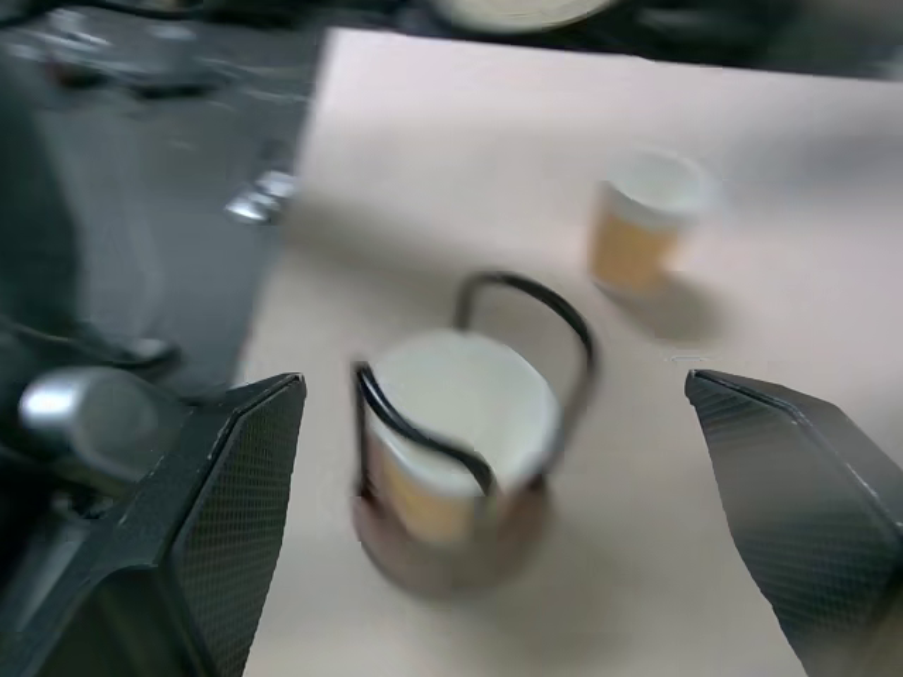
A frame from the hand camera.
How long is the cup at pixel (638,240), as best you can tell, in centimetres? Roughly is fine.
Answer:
About 10 centimetres
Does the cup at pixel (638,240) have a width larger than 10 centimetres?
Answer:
No
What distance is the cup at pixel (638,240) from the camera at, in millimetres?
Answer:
About 362 millimetres
